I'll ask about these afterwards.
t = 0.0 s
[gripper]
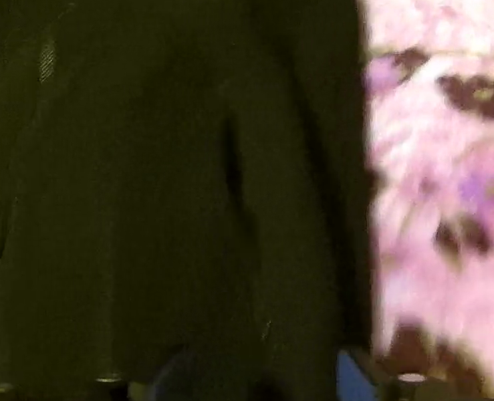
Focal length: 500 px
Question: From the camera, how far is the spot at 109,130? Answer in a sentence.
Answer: The distance from the camera to the spot at 109,130 comes out to 259mm.

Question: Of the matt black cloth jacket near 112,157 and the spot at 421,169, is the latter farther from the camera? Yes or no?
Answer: no

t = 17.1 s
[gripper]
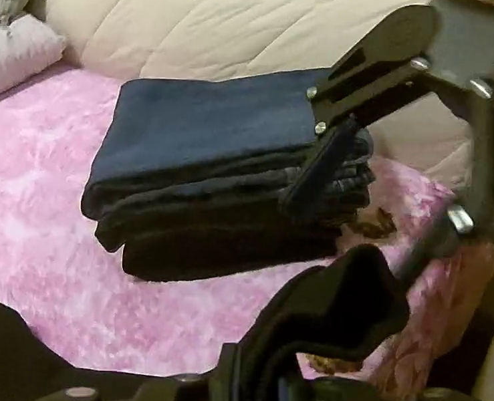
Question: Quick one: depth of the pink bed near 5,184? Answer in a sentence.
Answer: The distance between the lens and the pink bed near 5,184 is 782mm.

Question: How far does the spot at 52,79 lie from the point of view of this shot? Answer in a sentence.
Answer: The spot at 52,79 lies at roughly 1099mm from the camera.

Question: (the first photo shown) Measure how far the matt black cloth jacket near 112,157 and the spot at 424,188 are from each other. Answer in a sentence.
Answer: The matt black cloth jacket near 112,157 and the spot at 424,188 sit about 150mm from each other.

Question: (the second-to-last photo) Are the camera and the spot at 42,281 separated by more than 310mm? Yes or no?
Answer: no

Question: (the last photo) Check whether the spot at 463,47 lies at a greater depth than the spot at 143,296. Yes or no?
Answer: no

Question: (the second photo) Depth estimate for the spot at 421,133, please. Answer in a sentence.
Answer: The spot at 421,133 appears at a camera distance of 716mm.

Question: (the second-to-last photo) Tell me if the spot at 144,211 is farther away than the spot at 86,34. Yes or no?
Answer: no

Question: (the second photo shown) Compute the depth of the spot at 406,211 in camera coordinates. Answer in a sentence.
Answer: Measured from the camera, the spot at 406,211 is 651mm away.

